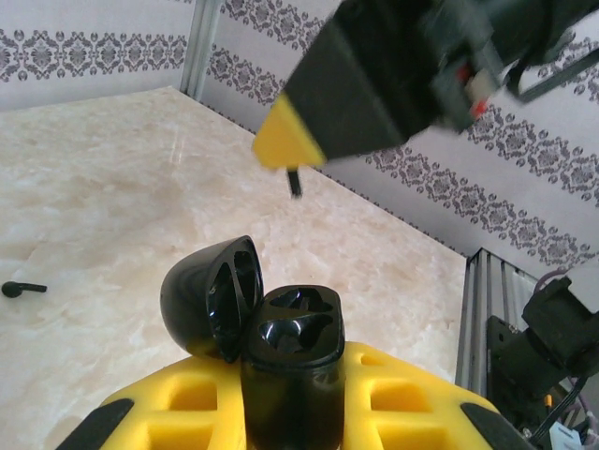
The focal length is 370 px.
Ranking the spot at pixel (207, 271) and the spot at pixel (96, 340) by distance from the camera, which comes out farther? Answer in JSON.
Answer: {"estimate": "spot at pixel (96, 340)"}
Give a pixel on a black charging case, and its distance along the optical axis in centimetres. Answer in JSON.
Answer: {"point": [290, 366], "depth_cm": 6.3}
